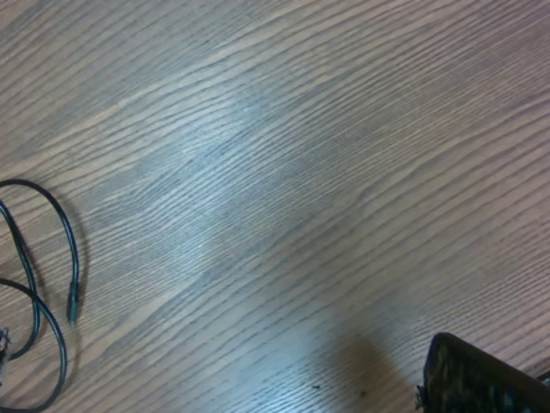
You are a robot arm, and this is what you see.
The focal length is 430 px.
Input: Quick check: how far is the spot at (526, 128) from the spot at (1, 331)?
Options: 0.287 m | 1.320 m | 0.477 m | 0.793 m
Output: 0.477 m
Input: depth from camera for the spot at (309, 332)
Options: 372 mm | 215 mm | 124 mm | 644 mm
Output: 372 mm
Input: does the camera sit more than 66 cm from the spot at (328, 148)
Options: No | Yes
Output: No
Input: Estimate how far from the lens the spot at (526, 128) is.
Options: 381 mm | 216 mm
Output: 381 mm
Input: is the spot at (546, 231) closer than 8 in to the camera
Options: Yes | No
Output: No
